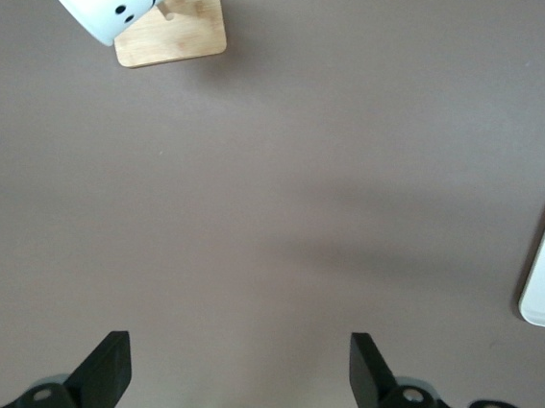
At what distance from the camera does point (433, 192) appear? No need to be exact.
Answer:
0.57 m
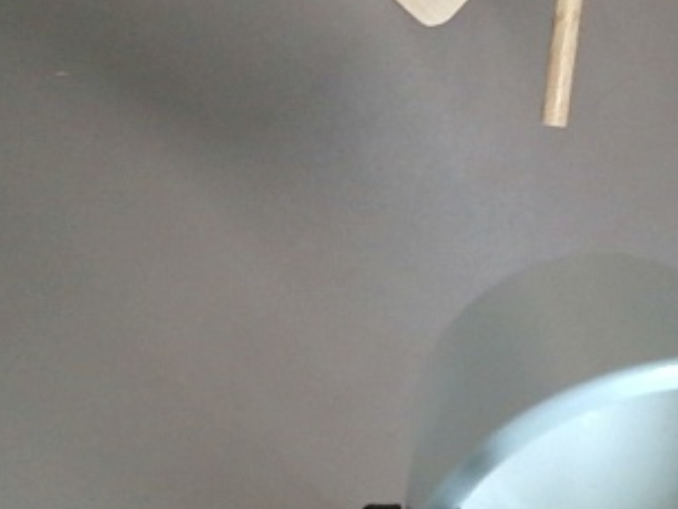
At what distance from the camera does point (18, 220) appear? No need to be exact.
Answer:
0.46 m
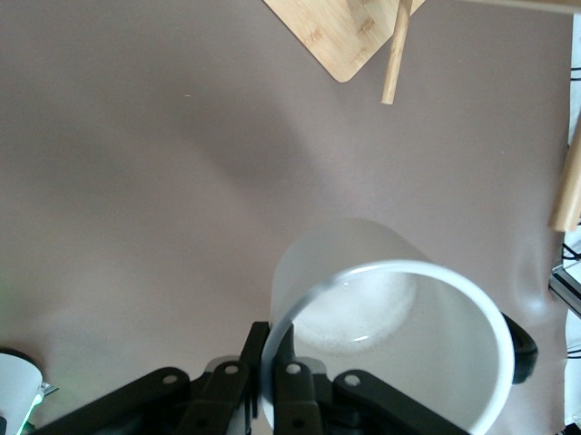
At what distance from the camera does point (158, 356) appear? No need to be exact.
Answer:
0.66 m
